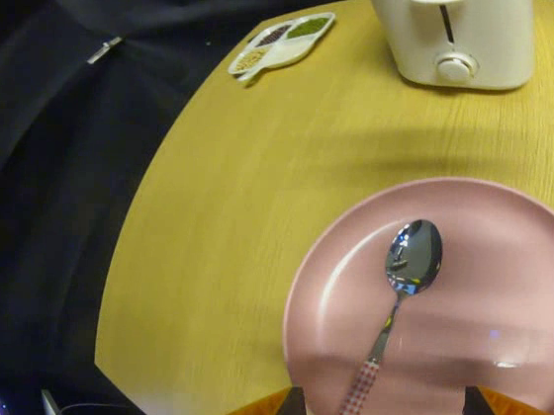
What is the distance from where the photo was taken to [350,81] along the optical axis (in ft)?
1.114

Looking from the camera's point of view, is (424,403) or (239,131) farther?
(239,131)

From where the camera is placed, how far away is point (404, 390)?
0.154 m

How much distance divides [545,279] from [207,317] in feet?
0.895

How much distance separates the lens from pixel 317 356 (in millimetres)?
191

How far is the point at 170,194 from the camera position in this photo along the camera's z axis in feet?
1.362

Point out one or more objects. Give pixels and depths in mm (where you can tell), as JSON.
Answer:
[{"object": "white toaster", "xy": [453, 12]}, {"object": "metal spoon", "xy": [390, 318], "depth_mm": 179}, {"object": "divided snack dish", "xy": [281, 43], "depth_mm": 455}, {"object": "pink plate", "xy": [537, 298], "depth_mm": 134}]

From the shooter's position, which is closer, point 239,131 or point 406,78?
point 406,78

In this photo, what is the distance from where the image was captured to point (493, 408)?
0.080 m

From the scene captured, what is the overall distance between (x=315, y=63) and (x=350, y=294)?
355mm

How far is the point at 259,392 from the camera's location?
21.6cm

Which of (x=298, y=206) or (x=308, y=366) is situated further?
(x=298, y=206)

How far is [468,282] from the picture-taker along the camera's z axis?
0.543 ft

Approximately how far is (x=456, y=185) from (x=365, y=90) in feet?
0.621

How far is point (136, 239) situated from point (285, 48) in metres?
0.364

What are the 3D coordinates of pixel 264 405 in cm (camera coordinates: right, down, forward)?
(-1.2, 9.3, 11.5)

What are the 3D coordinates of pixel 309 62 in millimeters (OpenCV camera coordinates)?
(25, -233, 413)

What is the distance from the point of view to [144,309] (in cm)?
34.4
